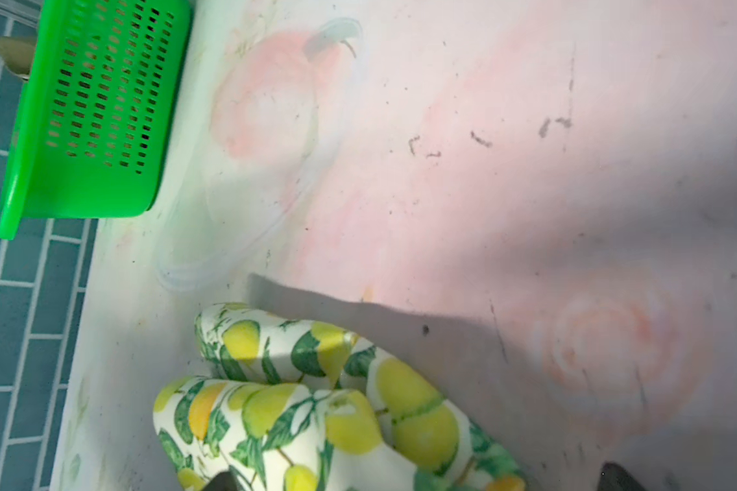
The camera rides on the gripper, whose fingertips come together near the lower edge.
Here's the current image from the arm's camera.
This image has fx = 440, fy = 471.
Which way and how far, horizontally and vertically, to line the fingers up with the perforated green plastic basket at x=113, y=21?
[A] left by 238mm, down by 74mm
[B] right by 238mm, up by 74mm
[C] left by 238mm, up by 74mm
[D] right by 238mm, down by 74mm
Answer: [C]
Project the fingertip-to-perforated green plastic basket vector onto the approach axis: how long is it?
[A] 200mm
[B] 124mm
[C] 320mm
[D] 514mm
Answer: [C]
